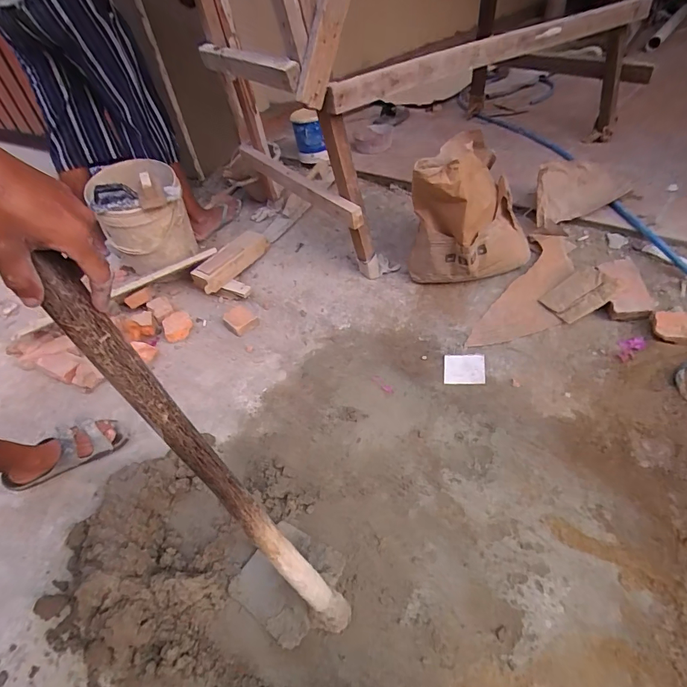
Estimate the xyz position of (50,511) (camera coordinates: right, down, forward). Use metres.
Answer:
(-0.663, 0.380, 0.913)

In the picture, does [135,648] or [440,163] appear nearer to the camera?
[135,648]

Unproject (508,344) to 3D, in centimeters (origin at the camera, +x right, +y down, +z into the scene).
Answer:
(44.1, 0.2, 107.5)

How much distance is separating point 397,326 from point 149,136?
114.4 cm

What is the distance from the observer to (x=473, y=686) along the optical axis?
63.0 centimetres

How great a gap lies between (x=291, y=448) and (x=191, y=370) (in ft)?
1.413

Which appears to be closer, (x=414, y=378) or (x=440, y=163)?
(x=440, y=163)

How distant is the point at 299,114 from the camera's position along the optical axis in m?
1.572

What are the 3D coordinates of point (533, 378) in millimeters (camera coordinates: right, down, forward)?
(481, 88, 1019)

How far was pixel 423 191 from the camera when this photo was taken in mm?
1005

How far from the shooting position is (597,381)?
962 millimetres

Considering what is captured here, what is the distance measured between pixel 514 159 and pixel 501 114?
41.5 cm

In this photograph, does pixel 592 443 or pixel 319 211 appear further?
pixel 319 211

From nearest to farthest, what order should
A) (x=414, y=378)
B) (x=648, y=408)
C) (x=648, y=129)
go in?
1. (x=648, y=408)
2. (x=414, y=378)
3. (x=648, y=129)

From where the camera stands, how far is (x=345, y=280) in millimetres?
1343

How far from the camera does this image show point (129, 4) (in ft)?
4.842

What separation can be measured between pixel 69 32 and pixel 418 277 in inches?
50.37

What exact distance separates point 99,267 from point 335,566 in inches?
26.09

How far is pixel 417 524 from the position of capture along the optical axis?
834 mm

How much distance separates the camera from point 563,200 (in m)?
1.190

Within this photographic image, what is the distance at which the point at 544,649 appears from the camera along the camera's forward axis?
0.661 m

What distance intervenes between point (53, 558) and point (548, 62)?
2.007 metres

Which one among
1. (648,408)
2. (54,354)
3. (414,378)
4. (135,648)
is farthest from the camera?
(54,354)
